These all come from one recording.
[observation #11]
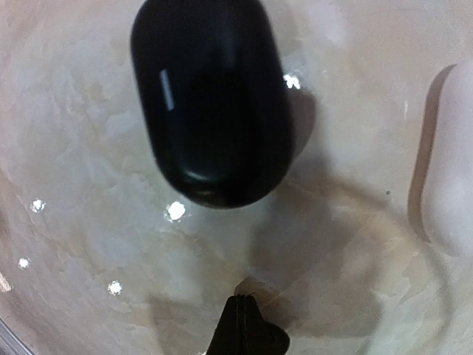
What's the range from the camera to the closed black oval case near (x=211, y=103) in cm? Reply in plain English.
The estimated depth of the closed black oval case near (x=211, y=103) from the camera is 5.5 centimetres.
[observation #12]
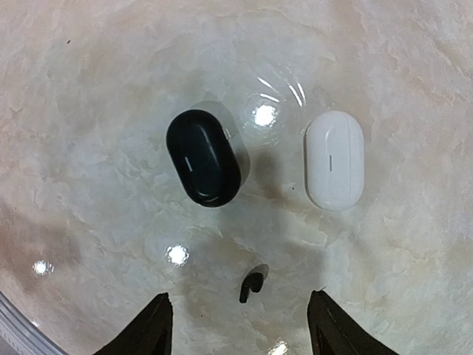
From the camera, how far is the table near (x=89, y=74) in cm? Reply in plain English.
The distance between the lens and the table near (x=89, y=74) is 17.9 centimetres.
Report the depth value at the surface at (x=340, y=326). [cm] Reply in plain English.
From where the picture was taken, the surface at (x=340, y=326) is about 6.4 centimetres away.
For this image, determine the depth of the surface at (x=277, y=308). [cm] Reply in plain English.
The camera sees the surface at (x=277, y=308) at a depth of 19.1 centimetres.
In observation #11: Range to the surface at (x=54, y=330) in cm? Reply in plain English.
Along the camera's viewing axis, the surface at (x=54, y=330) is 13.4 centimetres out.
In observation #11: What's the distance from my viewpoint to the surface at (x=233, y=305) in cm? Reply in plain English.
The surface at (x=233, y=305) is at a depth of 8.2 centimetres.
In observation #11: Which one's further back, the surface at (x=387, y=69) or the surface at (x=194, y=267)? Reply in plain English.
Between the surface at (x=387, y=69) and the surface at (x=194, y=267), the greater distance from the camera belongs to the surface at (x=194, y=267).
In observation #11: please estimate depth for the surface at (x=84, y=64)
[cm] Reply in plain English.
Relative to the camera, the surface at (x=84, y=64) sits at a depth of 8.1 centimetres.
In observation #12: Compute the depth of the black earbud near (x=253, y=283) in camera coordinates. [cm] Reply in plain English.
From where the picture was taken, the black earbud near (x=253, y=283) is about 18.3 centimetres away.
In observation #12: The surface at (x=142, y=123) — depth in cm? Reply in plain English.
The range from the camera to the surface at (x=142, y=123) is 18.0 centimetres.
